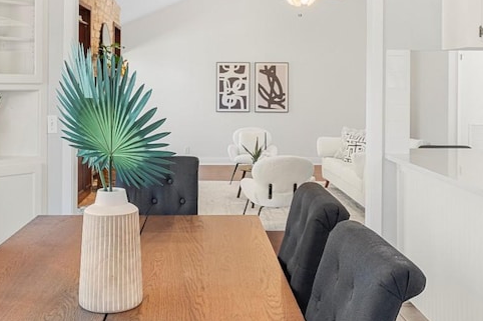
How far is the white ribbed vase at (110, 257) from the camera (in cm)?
127.1
